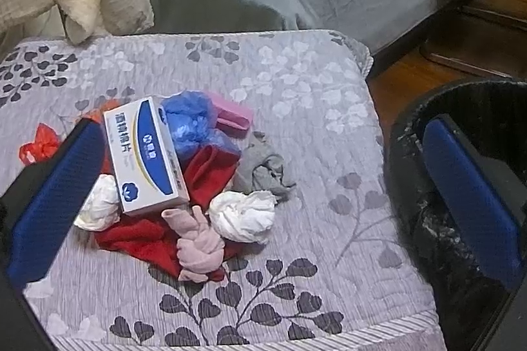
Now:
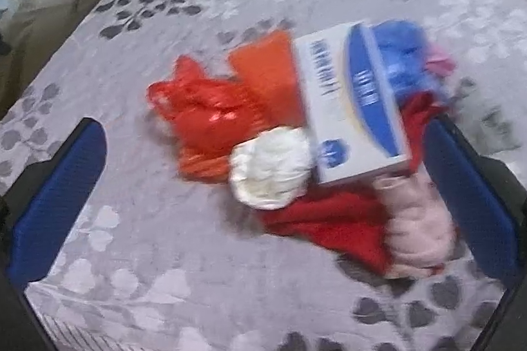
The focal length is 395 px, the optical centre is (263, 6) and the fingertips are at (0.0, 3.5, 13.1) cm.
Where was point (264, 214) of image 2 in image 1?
[97, 236]
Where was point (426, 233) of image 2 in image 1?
[199, 248]
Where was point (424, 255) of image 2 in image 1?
[196, 264]
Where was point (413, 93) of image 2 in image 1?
[198, 147]
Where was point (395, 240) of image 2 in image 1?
[179, 253]
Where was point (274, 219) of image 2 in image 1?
[102, 239]
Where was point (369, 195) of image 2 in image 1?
[162, 221]
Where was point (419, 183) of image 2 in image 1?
[195, 213]
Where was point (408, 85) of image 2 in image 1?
[195, 141]
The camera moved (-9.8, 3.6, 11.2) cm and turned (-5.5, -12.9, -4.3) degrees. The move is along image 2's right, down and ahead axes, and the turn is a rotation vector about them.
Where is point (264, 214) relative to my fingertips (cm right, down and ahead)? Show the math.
Same point in image 1: (97, 236)
Lens distortion: too large to triangulate
Depth by eye ≈ 23.4 cm
Right of the camera ≈ 0.1 cm
Down from the camera ≈ 13.7 cm
Offset = (right, down, depth) - fingertips = (0.1, 13.7, 23.4) - (0.0, 3.5, 13.1) = (0.1, 10.2, 10.3) cm
Is that point where the fingertips would close? no
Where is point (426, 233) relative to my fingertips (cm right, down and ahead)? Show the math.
Same point in image 1: (199, 248)
Lens distortion: too large to triangulate
Depth by eye ≈ 19.1 cm
Right of the camera ≈ 9.6 cm
Down from the camera ≈ 13.5 cm
Offset = (right, down, depth) - fingertips = (9.6, 13.5, 19.1) - (0.0, 3.5, 13.1) = (9.6, 10.0, 6.0) cm
Is that point where the fingertips would close? no
